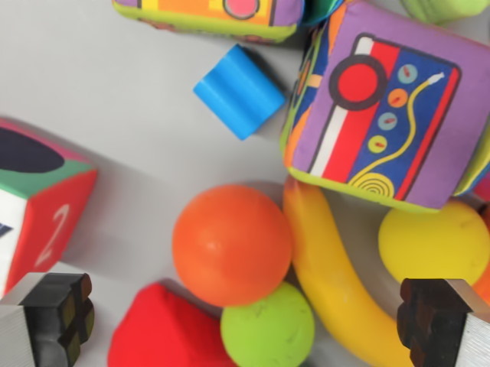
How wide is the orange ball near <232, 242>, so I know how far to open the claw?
roughly 68 millimeters
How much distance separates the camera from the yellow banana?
roughly 247 millimeters
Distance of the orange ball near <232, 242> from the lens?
roughly 202 millimeters
